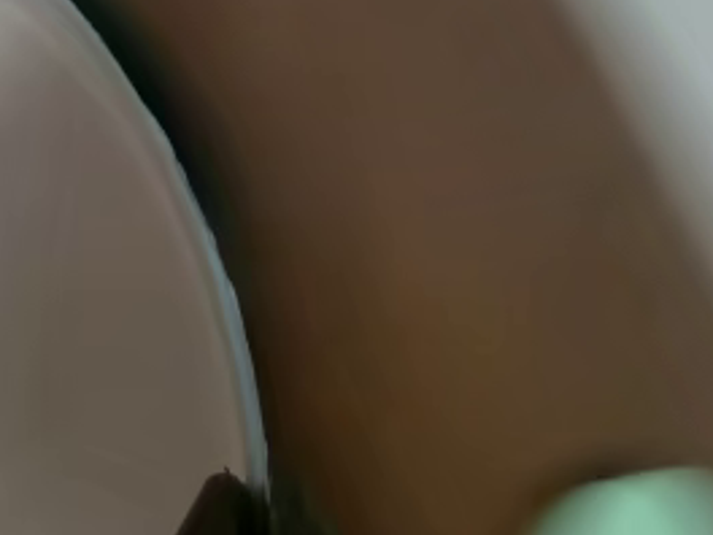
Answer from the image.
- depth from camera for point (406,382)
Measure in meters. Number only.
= 0.403
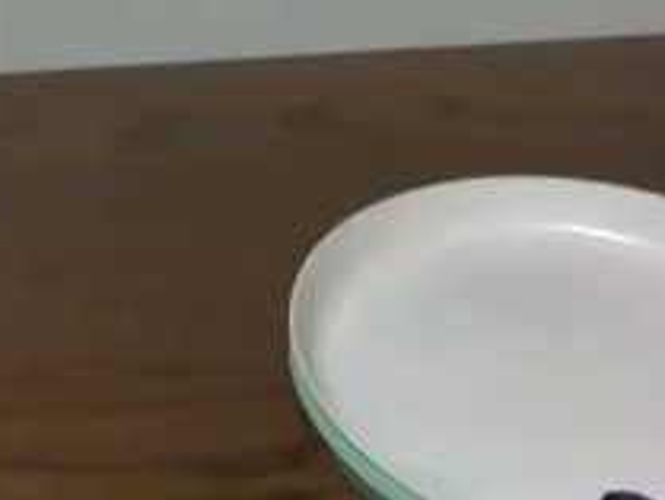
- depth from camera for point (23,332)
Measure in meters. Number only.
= 0.390
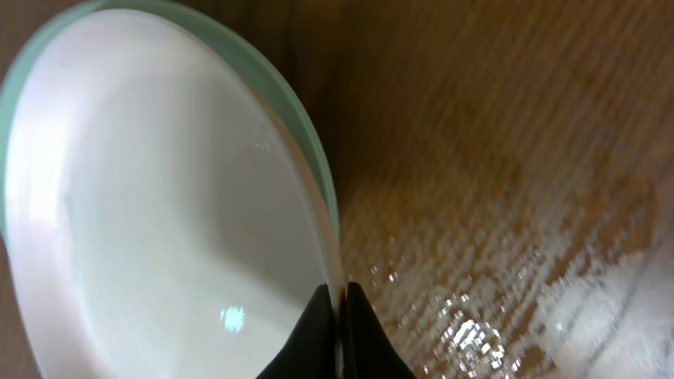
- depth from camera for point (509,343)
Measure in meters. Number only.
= 0.141
